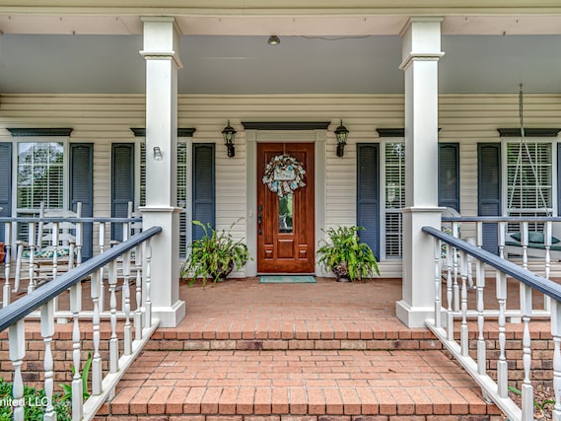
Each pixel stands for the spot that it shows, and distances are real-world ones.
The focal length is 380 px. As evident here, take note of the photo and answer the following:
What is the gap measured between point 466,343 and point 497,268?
1.87ft

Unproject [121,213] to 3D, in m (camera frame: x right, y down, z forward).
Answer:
(-2.28, 0.04, 5.45)

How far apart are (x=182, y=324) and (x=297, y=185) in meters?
2.99

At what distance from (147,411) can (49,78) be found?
4.48 m

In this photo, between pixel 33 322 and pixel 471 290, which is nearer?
pixel 33 322

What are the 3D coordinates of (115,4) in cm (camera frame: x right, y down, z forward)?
(-125, -157, 289)

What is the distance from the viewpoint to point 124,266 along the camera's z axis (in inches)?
95.2

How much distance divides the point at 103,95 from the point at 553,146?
21.3ft

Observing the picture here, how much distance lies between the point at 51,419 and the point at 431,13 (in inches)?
135

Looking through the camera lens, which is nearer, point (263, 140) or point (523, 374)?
point (523, 374)

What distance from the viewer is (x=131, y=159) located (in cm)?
544

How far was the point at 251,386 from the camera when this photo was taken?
2179 millimetres

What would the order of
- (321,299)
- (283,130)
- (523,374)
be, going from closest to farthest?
1. (523,374)
2. (321,299)
3. (283,130)

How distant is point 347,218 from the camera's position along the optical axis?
5.51 meters

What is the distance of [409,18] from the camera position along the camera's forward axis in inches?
116

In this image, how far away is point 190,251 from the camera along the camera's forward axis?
5.36m

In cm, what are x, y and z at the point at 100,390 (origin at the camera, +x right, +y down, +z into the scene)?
(-94, 94, 198)

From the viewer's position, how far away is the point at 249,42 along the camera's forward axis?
385 centimetres

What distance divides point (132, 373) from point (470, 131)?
529cm

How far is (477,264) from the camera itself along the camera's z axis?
88.9 inches

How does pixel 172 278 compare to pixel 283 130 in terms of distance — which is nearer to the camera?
pixel 172 278

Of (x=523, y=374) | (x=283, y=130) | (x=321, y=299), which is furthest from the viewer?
(x=283, y=130)

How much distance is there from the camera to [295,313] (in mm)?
3282
